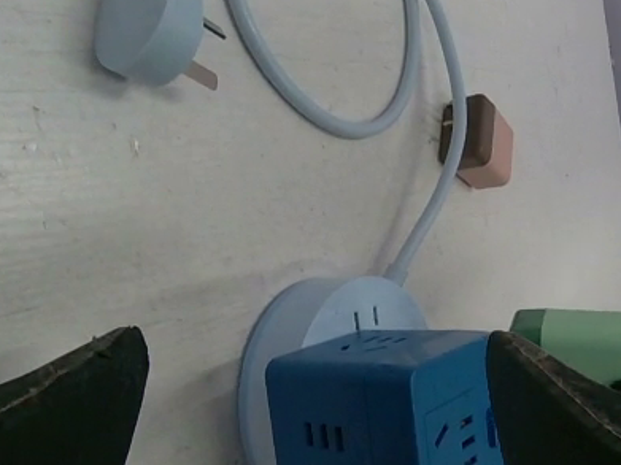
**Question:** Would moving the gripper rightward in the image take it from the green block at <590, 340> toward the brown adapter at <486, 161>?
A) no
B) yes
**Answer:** A

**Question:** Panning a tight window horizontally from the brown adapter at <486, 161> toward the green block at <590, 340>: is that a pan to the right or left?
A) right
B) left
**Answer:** A

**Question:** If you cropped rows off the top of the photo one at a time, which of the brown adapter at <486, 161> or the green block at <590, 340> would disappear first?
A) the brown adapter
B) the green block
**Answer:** A

